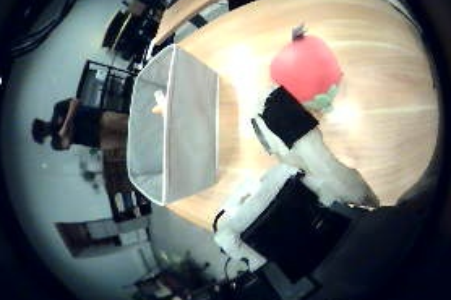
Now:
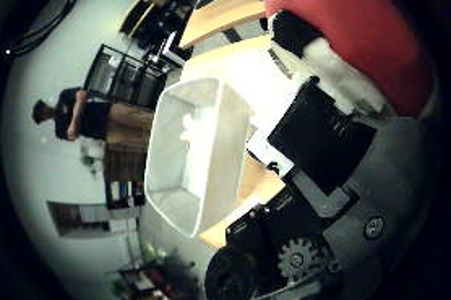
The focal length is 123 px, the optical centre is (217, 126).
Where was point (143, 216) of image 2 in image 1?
[152, 225]
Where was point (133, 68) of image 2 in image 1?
[121, 80]
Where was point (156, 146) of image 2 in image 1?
[135, 131]
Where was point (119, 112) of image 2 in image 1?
[110, 119]
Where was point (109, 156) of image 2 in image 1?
[108, 168]
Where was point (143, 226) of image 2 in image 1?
[154, 235]
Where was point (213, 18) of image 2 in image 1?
[180, 12]
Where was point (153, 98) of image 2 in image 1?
hidden
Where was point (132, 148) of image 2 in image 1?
hidden
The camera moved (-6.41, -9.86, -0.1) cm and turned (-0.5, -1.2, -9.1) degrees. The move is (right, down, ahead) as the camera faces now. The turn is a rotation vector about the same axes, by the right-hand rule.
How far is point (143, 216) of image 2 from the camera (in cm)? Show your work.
In image 1: (152, 225)
Lens distortion: too large to triangulate
Depth ≈ 209.5 cm
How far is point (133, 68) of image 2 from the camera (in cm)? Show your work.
In image 1: (121, 80)
Lens distortion: too large to triangulate
Depth ≈ 204.4 cm
